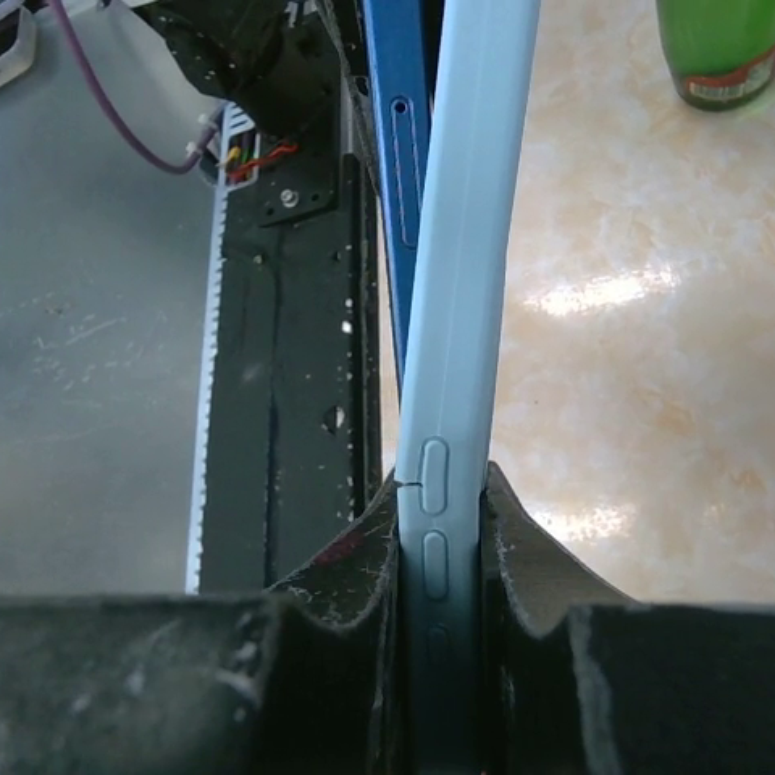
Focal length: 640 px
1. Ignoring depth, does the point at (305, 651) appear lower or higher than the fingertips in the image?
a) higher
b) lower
b)
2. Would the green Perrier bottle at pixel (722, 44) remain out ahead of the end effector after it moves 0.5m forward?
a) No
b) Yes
a)
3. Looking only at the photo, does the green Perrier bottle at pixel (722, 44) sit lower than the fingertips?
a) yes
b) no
b)
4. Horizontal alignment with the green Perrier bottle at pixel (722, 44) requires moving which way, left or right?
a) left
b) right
b)
